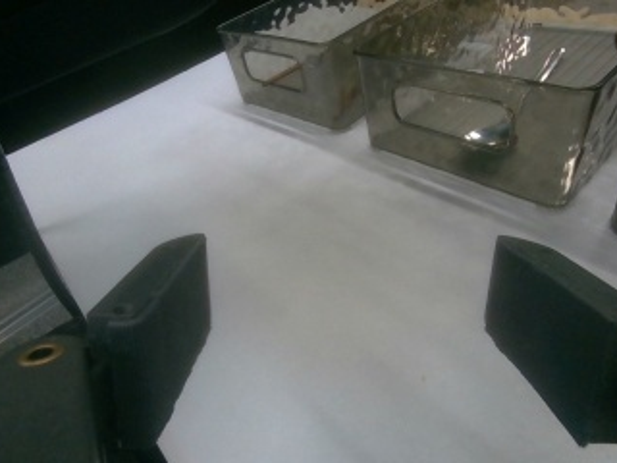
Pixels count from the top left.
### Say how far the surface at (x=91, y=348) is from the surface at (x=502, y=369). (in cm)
17.5 centimetres

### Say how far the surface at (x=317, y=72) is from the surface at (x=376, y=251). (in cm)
16.3 centimetres

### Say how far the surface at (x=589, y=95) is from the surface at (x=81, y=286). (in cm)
31.8 centimetres

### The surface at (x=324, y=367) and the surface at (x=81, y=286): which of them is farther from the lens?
The surface at (x=81, y=286)

